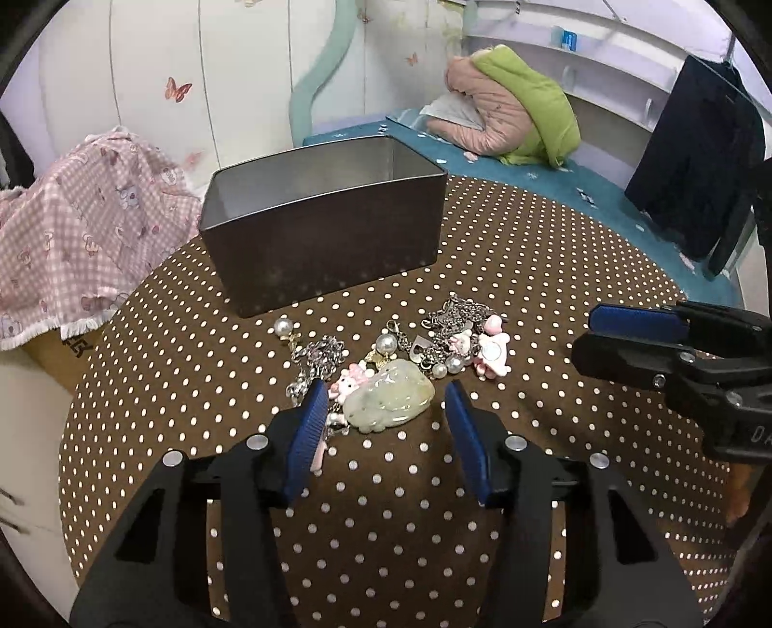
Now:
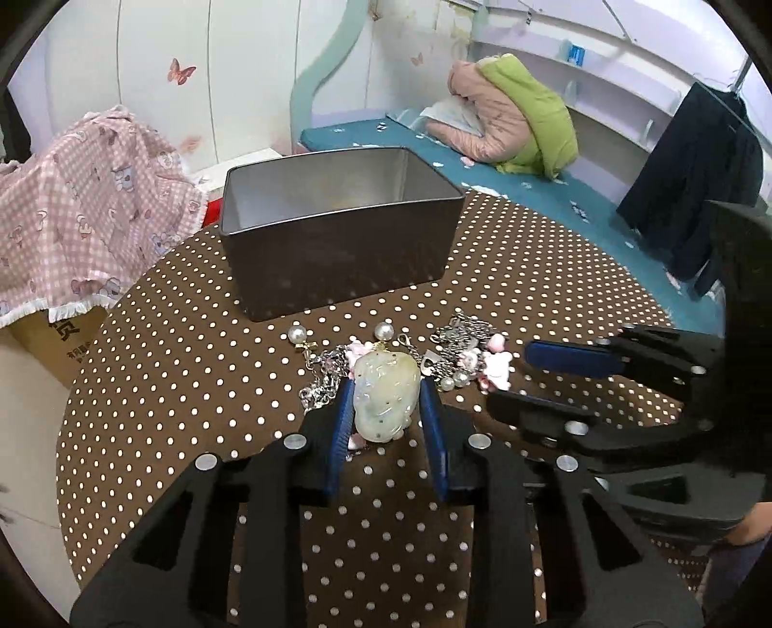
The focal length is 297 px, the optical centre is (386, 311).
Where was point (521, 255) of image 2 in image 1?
[521, 236]
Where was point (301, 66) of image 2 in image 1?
[297, 75]
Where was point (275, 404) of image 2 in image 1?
[260, 397]
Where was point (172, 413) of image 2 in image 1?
[162, 411]
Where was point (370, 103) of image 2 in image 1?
[369, 106]
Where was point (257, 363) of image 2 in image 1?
[244, 359]
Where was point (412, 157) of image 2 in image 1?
[398, 145]
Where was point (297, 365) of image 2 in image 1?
[283, 358]
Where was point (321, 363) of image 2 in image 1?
[307, 355]
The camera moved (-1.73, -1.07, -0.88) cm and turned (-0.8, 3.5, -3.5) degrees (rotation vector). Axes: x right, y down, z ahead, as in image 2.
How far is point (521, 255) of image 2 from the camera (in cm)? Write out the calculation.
Same point in image 1: (521, 236)
Lens distortion: too large to triangulate
Depth by eye ≈ 24.8 cm
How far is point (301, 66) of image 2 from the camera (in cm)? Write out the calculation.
Same point in image 1: (297, 75)
Lens distortion: too large to triangulate
Depth by eye ≈ 96.7 cm
